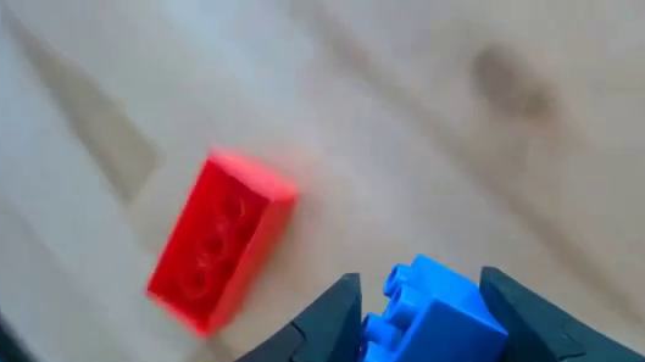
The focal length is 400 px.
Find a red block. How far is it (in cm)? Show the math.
Location: (232, 221)
Edges: (176, 222), (261, 265)
Size in the image = sqrt((261 - 176)**2 + (265 - 222)**2) = 95 px
True size ~ 3.5 cm
Depth = focal length * true size / size in the image = 400 * 3.5 / 95 = 14.7 cm
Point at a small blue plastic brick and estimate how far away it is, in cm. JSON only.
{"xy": [433, 345], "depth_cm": 7.9}
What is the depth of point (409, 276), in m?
0.10
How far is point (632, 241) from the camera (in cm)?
13.5
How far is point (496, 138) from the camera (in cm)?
14.2
